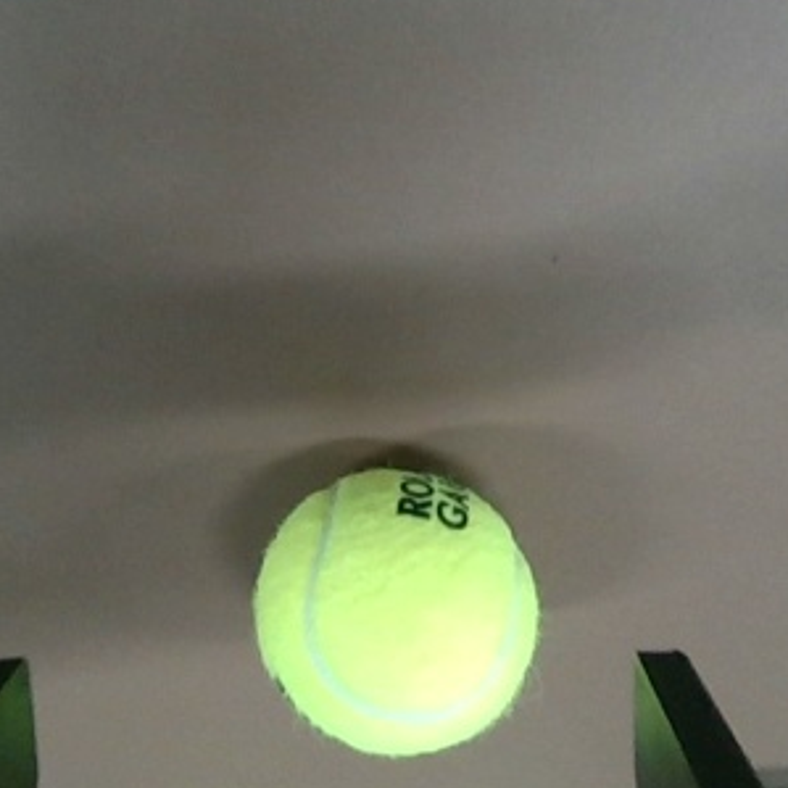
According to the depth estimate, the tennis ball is 22.8 centimeters from the camera.
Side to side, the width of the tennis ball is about 6.7 centimeters.
